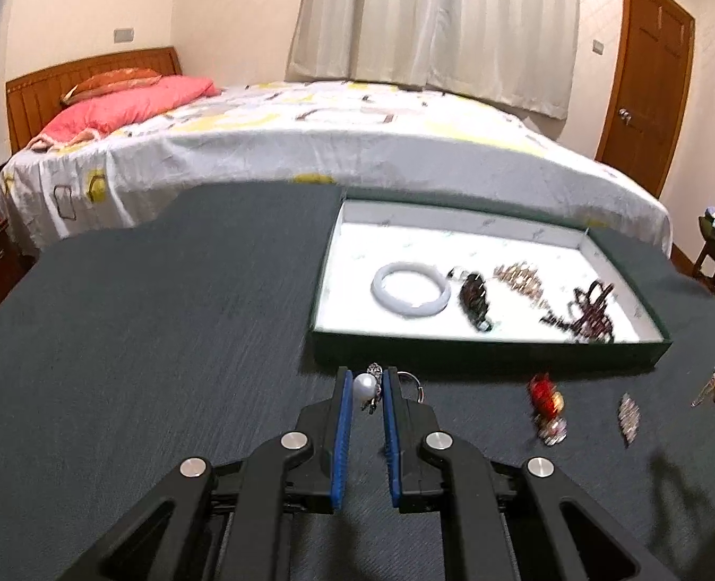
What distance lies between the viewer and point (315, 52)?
1481 mm

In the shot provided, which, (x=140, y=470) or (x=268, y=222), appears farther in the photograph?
(x=268, y=222)

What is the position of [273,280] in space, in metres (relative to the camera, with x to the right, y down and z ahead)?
(-0.077, -0.010, 0.292)

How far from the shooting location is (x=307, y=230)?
367mm

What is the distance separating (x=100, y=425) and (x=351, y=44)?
1.969 meters

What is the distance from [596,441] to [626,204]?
0.599 metres

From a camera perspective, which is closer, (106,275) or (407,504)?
(407,504)

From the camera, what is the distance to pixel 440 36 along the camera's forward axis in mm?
1374

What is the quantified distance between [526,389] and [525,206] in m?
0.433

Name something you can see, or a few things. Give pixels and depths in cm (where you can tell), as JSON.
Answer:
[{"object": "flat box", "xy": [480, 353], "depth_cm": 20.3}, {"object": "pink pillow", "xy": [130, 106], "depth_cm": 81.4}, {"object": "bed", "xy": [316, 135], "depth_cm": 53.4}, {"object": "thin silvery pin", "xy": [629, 415], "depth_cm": 17.5}, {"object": "smooth white ring bracelet", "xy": [410, 289]}, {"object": "pearl charm", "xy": [364, 386], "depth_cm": 12.2}]

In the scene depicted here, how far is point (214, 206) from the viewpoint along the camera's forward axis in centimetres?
42.0

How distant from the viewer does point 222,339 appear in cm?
23.4

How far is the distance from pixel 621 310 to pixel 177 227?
54.3 cm

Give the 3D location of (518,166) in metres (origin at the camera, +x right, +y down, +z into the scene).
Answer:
(0.290, -0.227, 0.511)

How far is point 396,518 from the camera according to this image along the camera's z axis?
14.1 centimetres

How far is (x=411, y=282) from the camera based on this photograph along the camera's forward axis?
0.296 metres

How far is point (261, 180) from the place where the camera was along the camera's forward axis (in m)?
0.554

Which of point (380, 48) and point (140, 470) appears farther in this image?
point (380, 48)
